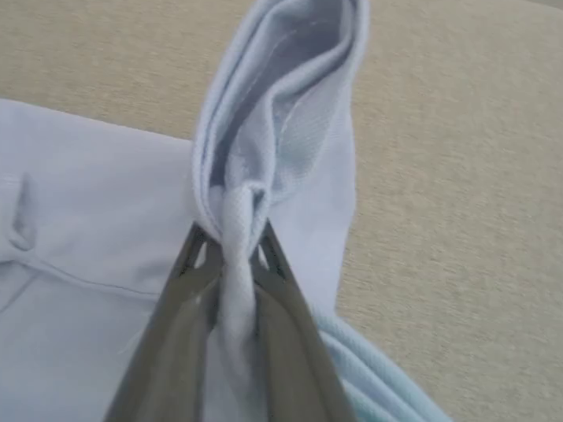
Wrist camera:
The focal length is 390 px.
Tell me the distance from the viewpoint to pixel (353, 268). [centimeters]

24.4

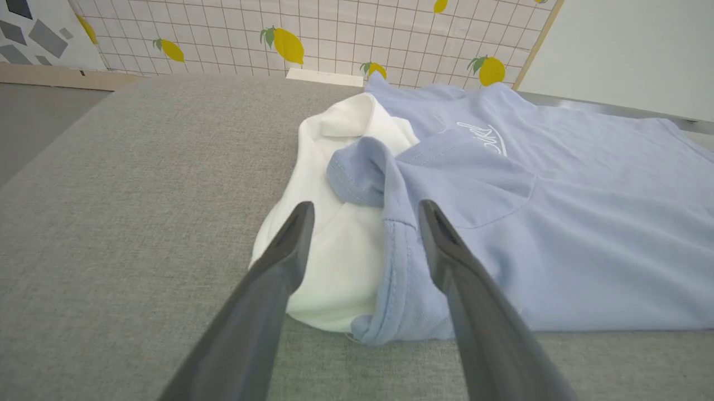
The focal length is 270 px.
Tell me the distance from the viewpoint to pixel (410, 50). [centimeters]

75.7

